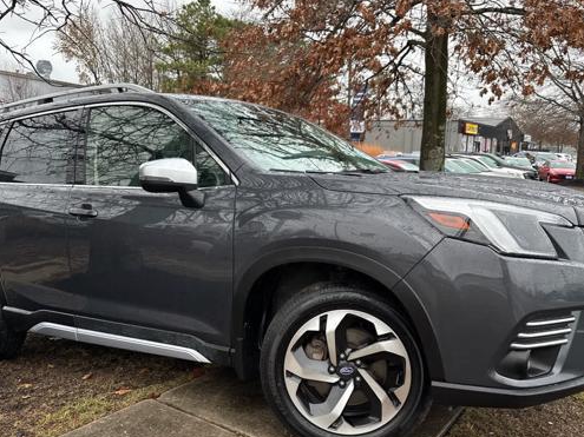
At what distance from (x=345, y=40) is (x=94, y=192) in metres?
5.03

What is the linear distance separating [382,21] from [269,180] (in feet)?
17.8

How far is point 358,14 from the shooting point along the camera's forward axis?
25.2 ft

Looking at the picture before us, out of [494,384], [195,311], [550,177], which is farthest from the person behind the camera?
[550,177]

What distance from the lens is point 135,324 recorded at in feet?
9.58

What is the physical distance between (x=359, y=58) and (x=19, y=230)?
5.22 m

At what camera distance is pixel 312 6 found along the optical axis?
25.3 feet

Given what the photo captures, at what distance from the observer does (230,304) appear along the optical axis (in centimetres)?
262

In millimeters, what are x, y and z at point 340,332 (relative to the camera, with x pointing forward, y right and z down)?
(2422, 213, 506)

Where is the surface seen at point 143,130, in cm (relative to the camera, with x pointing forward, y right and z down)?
(306, -83, -49)

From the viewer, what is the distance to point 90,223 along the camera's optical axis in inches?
118

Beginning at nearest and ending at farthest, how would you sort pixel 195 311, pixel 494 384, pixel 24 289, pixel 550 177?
1. pixel 494 384
2. pixel 195 311
3. pixel 24 289
4. pixel 550 177

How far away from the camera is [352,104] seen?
9850 mm

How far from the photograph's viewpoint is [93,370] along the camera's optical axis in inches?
140

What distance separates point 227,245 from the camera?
2.61 metres

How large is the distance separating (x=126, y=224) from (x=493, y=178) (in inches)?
77.3

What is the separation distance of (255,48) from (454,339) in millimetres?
7255

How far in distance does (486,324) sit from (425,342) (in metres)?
0.25

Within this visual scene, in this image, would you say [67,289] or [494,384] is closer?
[494,384]

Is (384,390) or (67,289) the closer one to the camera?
(384,390)

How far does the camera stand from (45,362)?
12.2ft

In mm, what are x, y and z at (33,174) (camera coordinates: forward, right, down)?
(3405, -1611, -272)
